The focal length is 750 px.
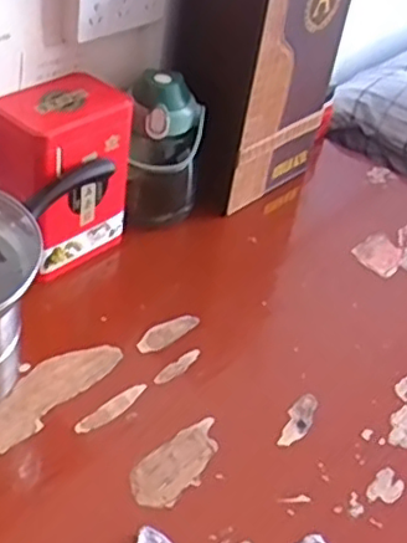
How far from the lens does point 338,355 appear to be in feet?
2.739

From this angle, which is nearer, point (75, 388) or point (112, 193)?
point (75, 388)

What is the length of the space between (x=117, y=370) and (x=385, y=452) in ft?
0.913

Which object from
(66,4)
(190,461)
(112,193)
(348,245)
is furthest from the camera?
(348,245)

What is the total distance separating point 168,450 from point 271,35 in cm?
47.7

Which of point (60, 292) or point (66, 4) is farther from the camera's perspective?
point (60, 292)

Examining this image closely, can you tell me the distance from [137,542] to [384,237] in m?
0.563

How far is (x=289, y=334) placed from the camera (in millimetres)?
855

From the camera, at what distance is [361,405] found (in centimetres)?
78.7

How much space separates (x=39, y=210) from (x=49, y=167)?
62 millimetres

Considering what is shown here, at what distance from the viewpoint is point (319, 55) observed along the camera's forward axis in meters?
0.953

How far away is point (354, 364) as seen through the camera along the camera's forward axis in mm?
827

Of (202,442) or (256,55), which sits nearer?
(202,442)

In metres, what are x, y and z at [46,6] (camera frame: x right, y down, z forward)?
(-0.164, -0.277, 0.772)

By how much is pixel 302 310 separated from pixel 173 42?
1.184ft

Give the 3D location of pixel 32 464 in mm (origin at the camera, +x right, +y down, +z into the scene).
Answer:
(-155, 175, 673)

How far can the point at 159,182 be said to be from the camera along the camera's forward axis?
943 mm

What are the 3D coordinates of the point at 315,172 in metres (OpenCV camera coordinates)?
(0.177, -0.158, 1.198)

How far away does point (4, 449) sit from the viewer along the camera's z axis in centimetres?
68.3

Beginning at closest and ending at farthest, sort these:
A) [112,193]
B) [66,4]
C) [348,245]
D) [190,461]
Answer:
[190,461] → [66,4] → [112,193] → [348,245]

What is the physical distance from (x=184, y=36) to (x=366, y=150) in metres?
0.443

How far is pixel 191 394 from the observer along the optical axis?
2.512 ft

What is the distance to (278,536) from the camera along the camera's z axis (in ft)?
2.147
